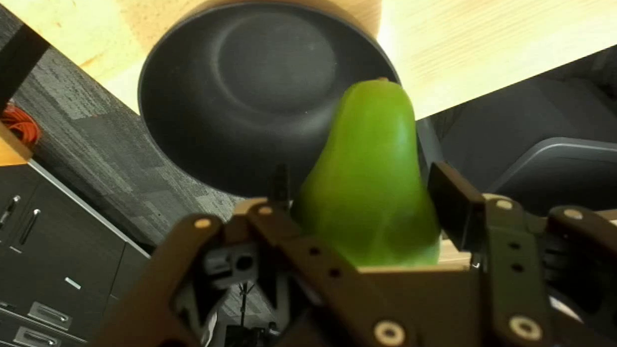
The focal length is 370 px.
Question: How far away from the viewer does the green pear-shaped fruit near <371, 183> sit?
(A) 8.4 centimeters
(B) 13.9 centimeters
Answer: B

Question: Give me the range from the camera to the surface at <104, 48>.
(A) 27.2 centimeters
(B) 38.6 centimeters
Answer: A

Question: Estimate the distance that separates the surface at <324, 88> and the green pear-shaped fruit near <371, 183>.
(A) 17.0 centimeters
(B) 35.8 centimeters
Answer: A

Question: Distance of the surface at <28, 261> from the lens?
(A) 122.3 centimeters
(B) 227.8 centimeters
Answer: A

Question: Work out how far the surface at <576, 230> is from the surface at <104, 48>.
(A) 57.7 centimeters
(B) 16.0 centimeters
(C) 30.4 centimeters
(D) 109.5 centimeters
Answer: C

Question: Please give distance of the surface at <95, 98> from the surface at <144, 29>.
(A) 109.4 centimeters
(B) 64.7 centimeters
(C) 185.2 centimeters
Answer: A

